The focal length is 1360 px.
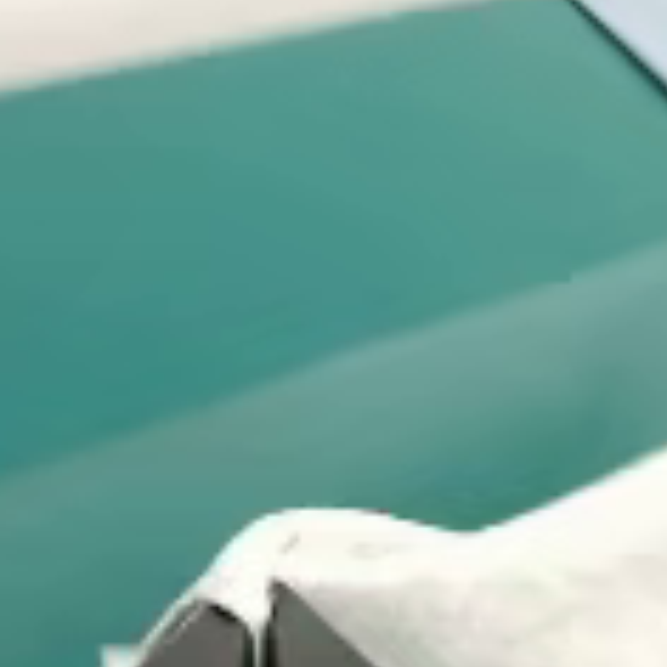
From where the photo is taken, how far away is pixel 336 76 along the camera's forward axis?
1.055 metres

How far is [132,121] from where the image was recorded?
959mm

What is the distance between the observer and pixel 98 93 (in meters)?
0.973

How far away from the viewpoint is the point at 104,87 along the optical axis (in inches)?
38.59

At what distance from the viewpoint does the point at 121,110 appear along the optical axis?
96.5 cm
